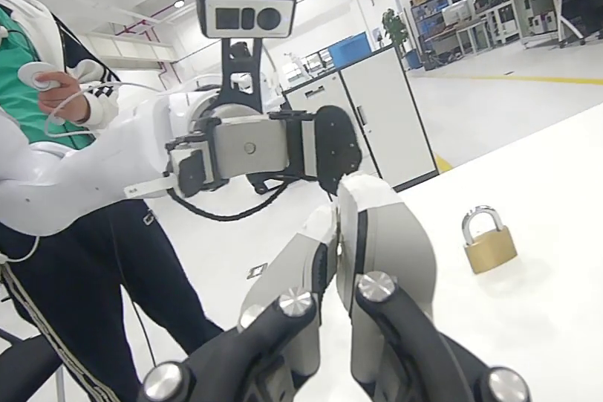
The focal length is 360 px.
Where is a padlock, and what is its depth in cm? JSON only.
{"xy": [491, 247], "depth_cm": 33.0}
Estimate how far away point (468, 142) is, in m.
2.62
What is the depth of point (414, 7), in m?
5.55
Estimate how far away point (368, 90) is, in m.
1.99
